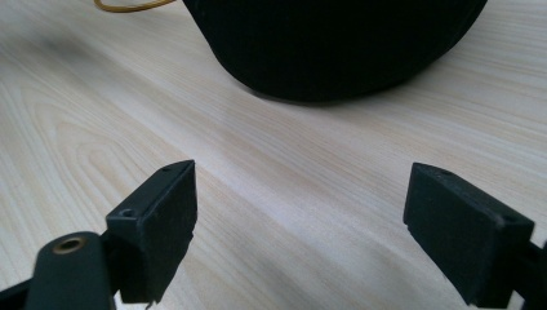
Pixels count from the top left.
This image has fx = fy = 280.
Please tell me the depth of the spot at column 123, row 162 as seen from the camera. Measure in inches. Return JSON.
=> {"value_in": 6.8}
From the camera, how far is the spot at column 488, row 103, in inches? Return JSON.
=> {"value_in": 6.1}
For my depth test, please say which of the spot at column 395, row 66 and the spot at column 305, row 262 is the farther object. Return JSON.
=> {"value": "spot at column 395, row 66"}
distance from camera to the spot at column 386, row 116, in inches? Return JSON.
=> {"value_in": 6.3}
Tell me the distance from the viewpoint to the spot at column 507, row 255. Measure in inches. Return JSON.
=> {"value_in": 2.4}
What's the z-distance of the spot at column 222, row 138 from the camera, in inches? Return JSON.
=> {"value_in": 6.7}
